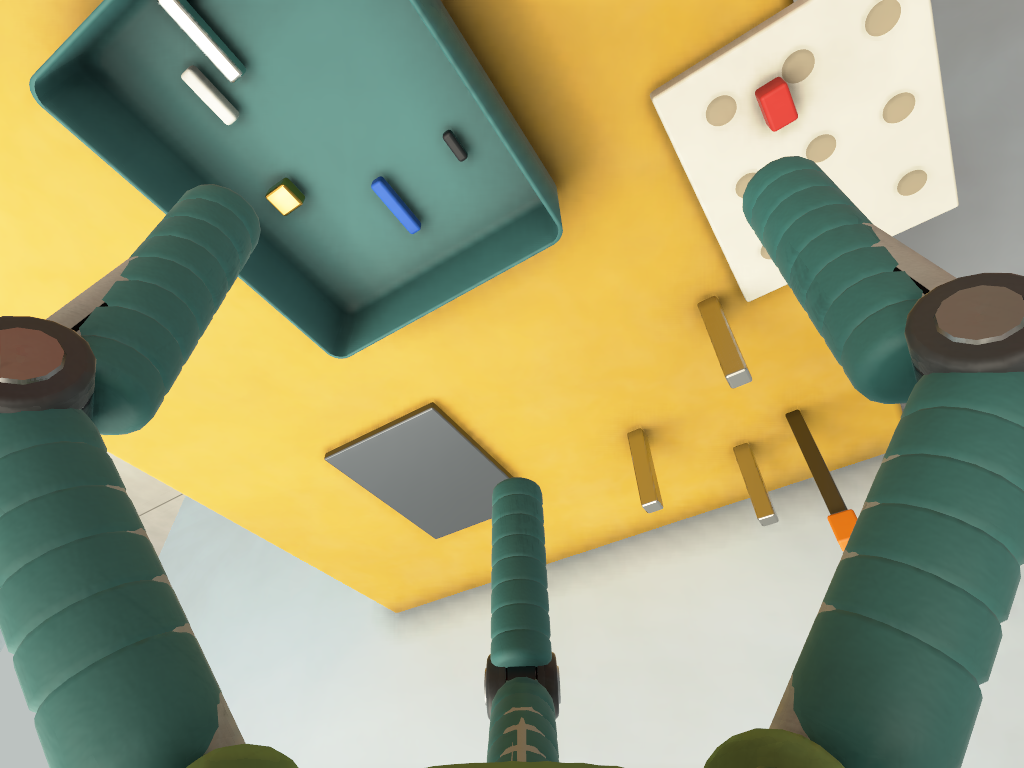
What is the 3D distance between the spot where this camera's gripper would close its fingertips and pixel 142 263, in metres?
0.068

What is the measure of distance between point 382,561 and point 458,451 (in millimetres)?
222

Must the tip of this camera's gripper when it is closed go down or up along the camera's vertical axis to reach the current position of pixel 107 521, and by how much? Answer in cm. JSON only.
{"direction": "down", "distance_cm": 2.6}

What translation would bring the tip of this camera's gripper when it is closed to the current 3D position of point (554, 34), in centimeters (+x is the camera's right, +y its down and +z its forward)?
(2.2, -16.3, 17.3)

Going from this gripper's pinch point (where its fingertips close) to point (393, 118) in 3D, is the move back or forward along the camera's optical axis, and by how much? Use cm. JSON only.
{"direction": "forward", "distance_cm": 19.8}

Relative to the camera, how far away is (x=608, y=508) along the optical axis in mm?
600

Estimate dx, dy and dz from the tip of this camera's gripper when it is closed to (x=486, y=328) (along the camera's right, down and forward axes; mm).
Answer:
(-17, -28, 305)

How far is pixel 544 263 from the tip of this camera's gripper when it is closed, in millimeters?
277

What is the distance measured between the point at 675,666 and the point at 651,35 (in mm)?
489

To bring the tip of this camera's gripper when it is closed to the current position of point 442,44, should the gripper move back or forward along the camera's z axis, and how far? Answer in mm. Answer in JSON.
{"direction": "forward", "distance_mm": 130}

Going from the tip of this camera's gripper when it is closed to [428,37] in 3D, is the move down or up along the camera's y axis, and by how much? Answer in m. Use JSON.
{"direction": "up", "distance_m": 0.160}

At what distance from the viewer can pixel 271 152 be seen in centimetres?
33.9

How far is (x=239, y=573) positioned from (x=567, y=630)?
646mm

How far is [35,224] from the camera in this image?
371mm

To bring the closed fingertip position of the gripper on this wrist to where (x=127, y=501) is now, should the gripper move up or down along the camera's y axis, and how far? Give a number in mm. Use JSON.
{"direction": "down", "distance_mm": 25}

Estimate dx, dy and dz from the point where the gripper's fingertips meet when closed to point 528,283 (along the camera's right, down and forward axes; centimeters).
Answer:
(1.2, -5.6, 27.8)

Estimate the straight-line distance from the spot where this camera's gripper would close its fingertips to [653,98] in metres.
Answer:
0.243

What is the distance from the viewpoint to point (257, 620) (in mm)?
901

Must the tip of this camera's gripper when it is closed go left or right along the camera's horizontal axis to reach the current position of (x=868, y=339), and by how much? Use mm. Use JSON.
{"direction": "right", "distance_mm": 44}

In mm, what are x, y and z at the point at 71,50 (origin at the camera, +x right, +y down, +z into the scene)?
(-195, -148, 268)
